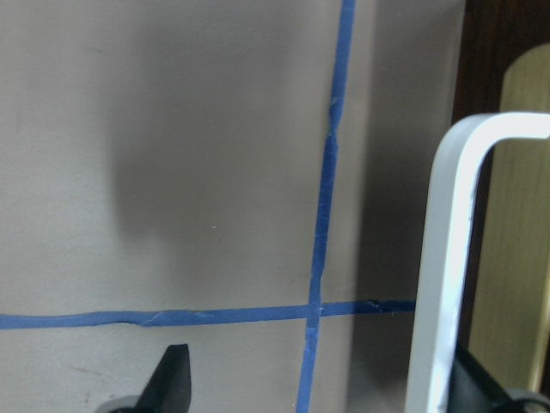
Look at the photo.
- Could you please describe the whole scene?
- A pale, greyish surface is marked with blue lines that cross each other. On the right there is a curved white bar, with a tan panel and a dark brown area behind it. Dark gripper parts show along the bottom edge.
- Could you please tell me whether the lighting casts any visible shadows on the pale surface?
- Yes, soft shadows are visible on the pale surface.
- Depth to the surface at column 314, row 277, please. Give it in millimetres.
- 286 mm
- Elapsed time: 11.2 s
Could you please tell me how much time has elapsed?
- 11.2 seconds
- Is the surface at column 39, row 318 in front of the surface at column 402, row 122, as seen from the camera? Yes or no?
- Yes
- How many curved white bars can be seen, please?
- There is one curved white bar.
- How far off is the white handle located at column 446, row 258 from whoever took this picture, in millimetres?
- 156 mm
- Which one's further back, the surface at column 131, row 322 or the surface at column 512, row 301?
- The surface at column 131, row 322
